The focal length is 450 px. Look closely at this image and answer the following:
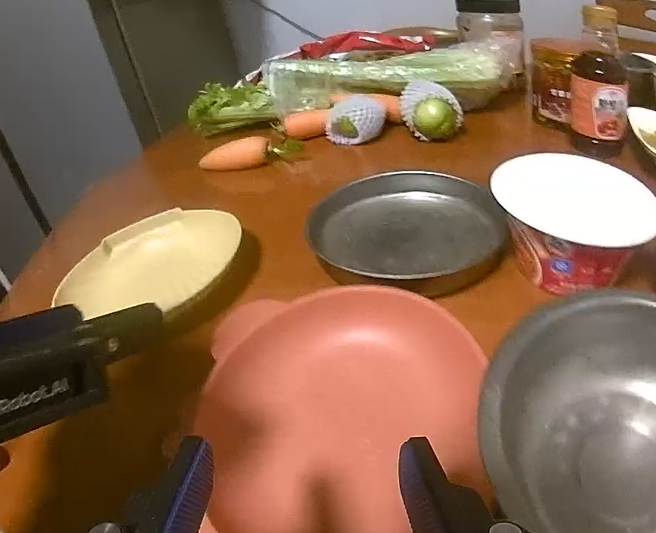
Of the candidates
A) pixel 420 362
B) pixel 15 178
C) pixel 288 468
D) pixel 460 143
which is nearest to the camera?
pixel 288 468

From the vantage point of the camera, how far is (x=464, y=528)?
0.072 metres

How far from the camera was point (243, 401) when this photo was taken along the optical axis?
0.206 meters

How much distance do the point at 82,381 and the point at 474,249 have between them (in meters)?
0.249

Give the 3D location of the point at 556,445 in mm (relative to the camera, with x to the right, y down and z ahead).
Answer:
(102, 75, 168)

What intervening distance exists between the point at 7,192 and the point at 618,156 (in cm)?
149.0

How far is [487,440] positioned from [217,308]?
0.666 ft

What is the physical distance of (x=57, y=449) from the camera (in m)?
0.217

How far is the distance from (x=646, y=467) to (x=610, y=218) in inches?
5.97

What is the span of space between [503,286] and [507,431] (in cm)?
13.2

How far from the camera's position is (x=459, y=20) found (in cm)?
55.1

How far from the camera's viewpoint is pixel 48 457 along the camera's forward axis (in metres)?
0.213

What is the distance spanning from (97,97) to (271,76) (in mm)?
613

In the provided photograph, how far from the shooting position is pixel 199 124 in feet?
1.924

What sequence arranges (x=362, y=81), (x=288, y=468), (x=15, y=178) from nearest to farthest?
(x=288, y=468)
(x=362, y=81)
(x=15, y=178)

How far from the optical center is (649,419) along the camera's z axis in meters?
0.167

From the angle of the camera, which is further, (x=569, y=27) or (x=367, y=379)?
(x=569, y=27)

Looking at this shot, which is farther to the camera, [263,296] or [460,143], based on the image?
[460,143]

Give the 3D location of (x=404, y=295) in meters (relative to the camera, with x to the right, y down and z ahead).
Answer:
(0.039, 0.015, 0.226)

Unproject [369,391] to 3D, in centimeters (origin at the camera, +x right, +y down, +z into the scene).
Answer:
(2.0, 5.9, 20.9)

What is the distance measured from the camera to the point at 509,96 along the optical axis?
54.8 centimetres

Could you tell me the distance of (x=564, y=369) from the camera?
0.180m

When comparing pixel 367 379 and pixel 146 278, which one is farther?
pixel 146 278
